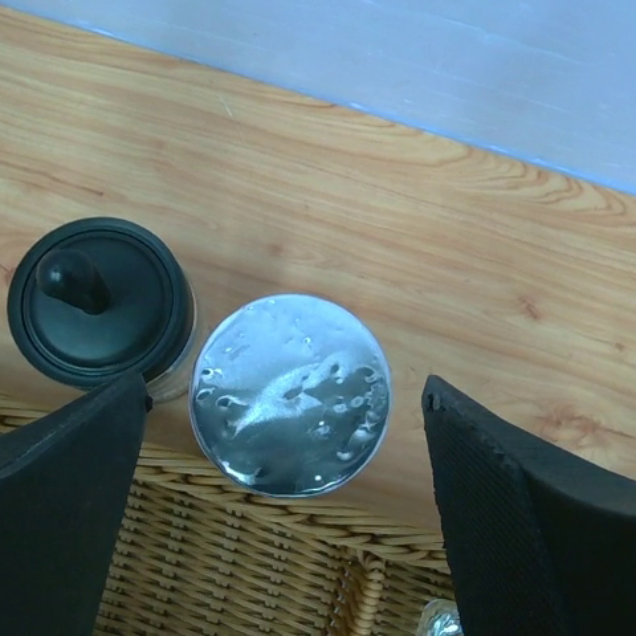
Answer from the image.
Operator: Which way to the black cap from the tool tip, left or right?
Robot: left
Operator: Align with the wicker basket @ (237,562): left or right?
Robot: left
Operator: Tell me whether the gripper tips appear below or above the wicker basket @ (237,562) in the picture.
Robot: above
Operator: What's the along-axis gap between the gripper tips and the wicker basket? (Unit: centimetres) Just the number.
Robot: 0.7
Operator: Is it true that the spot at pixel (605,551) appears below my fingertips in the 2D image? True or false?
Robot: true
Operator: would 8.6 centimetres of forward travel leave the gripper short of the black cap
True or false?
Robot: false
